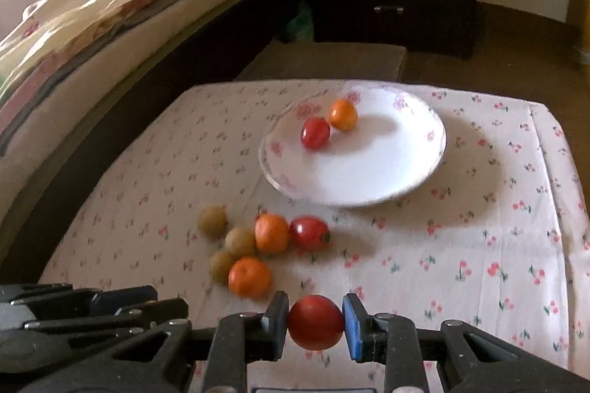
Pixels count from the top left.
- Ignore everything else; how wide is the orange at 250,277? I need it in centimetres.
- 3.4 cm.
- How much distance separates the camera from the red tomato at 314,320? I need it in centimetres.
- 12.7 cm.
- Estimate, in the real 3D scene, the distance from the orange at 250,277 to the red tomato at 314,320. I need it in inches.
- 5.1 in.
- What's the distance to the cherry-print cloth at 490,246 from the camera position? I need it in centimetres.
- 24.2 cm.
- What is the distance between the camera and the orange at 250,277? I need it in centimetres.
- 24.7 cm.
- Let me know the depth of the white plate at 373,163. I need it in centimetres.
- 31.5 cm.
